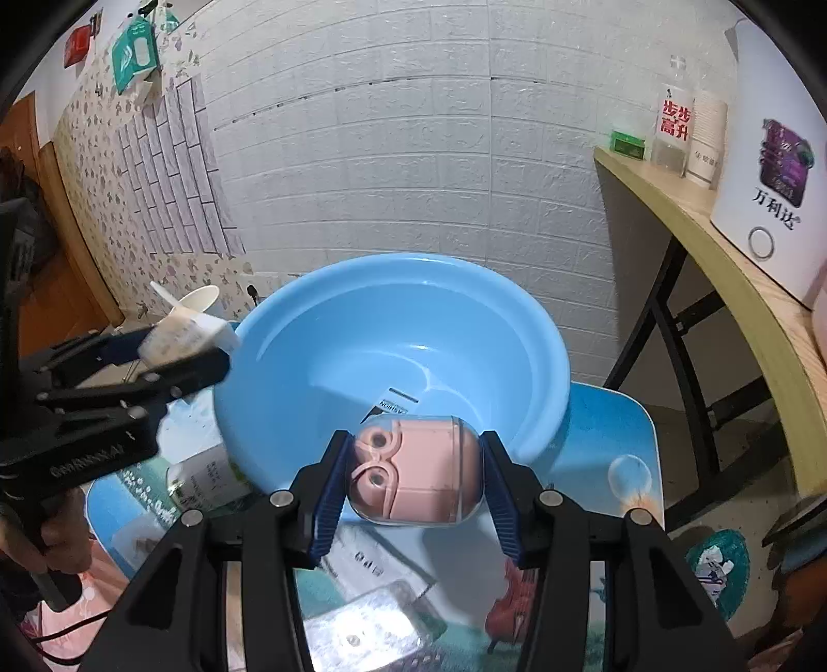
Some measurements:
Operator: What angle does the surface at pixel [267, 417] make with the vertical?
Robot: Around 21 degrees
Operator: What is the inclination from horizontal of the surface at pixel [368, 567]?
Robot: Around 11 degrees
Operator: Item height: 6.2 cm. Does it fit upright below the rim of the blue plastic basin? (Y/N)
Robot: Y
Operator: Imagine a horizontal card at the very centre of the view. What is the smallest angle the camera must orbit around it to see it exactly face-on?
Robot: Around 48 degrees
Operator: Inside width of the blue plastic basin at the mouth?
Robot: Around 23.3 cm
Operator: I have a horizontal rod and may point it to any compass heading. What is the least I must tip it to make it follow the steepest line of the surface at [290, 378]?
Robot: Around 71 degrees
